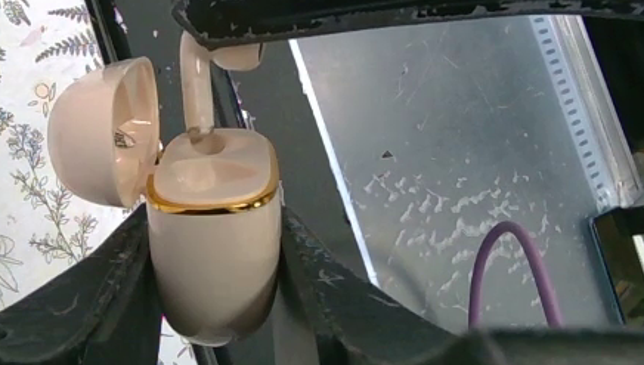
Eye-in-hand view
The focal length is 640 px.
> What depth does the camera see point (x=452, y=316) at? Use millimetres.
I'd say 482 mm.
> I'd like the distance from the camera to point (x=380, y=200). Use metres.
That's 0.450 m.
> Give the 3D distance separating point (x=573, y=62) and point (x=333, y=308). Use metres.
Around 0.692 m.
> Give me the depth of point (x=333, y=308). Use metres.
The depth is 0.087 m.
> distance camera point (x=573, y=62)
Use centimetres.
Roughly 71.1 cm from the viewpoint.
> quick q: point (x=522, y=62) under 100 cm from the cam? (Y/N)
Y
